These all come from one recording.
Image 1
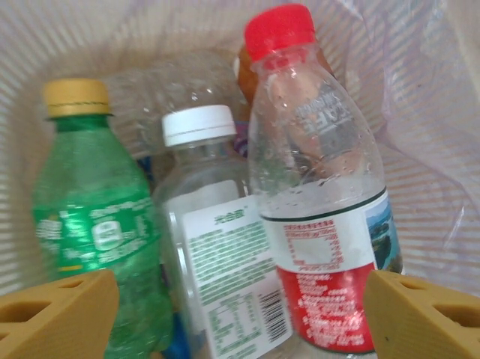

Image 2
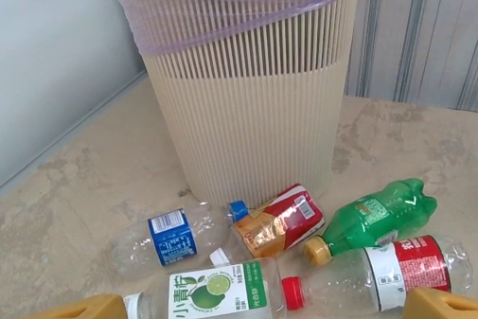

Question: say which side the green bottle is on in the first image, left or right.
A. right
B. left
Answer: B. left

